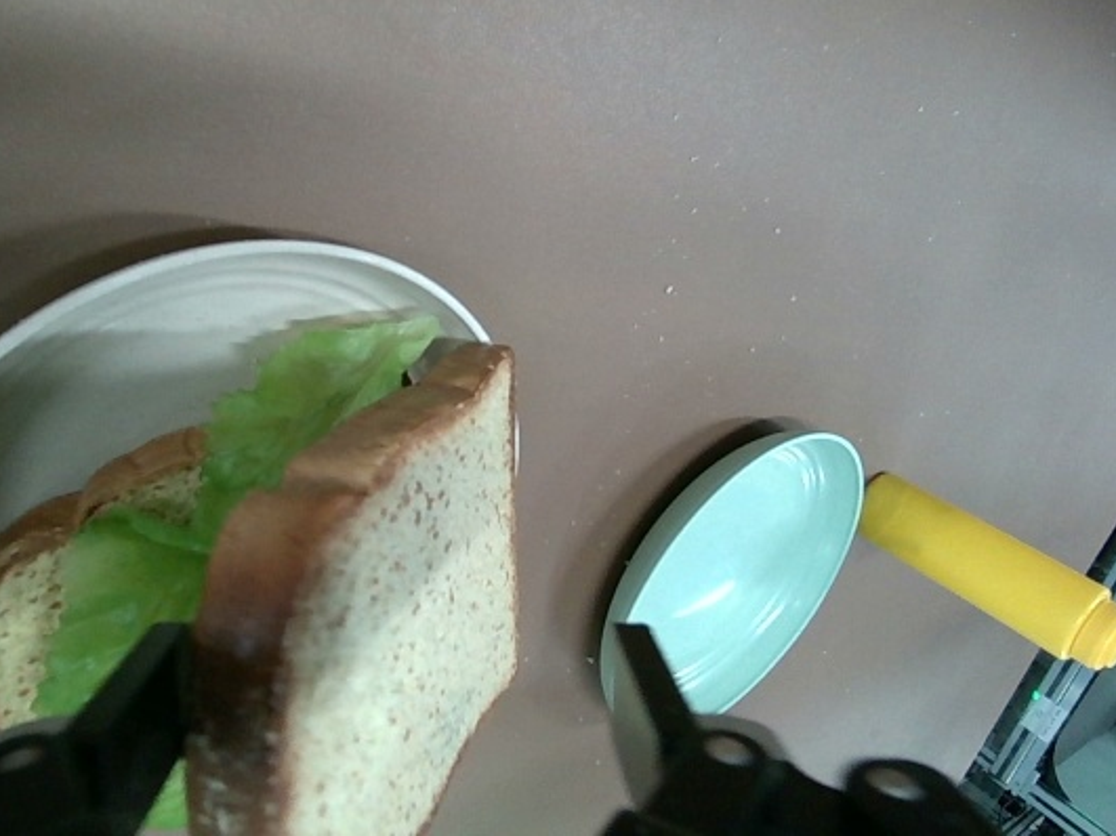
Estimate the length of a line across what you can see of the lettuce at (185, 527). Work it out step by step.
Real size ≈ 13.8 cm
Opposite edges: (46, 658), (408, 319)
Apparent size = sqrt((408 - 46)^2 + (658 - 319)^2) = 496 px
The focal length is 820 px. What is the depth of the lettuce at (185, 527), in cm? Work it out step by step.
Distance from the camera = focal length * real size / apparent size = 820 * 13.8 / 496 = 22.8 cm
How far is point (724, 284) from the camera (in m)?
0.37
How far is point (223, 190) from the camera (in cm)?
22.3
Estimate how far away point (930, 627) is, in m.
0.78
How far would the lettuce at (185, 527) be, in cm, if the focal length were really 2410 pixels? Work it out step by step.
Distance from the camera = focal length * real size / apparent size = 2410 * 13.8 / 496 = 67.1 cm
